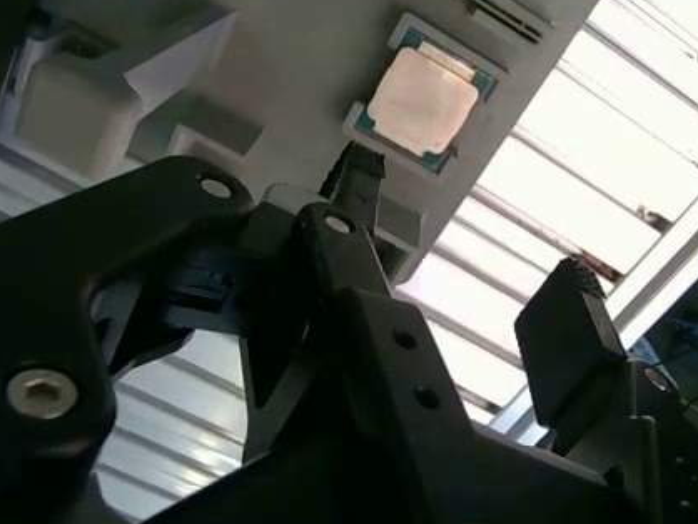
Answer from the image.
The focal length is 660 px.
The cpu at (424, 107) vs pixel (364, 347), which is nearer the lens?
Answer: pixel (364, 347)
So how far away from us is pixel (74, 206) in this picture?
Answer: The camera is 9.3 cm from pixel (74, 206).
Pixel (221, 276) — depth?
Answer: 10.6 cm from the camera.
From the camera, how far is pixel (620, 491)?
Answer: It's about 8.9 cm away.
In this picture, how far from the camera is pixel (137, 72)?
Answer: Its depth is about 22.3 cm.
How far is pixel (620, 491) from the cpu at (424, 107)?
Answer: 24.6 cm
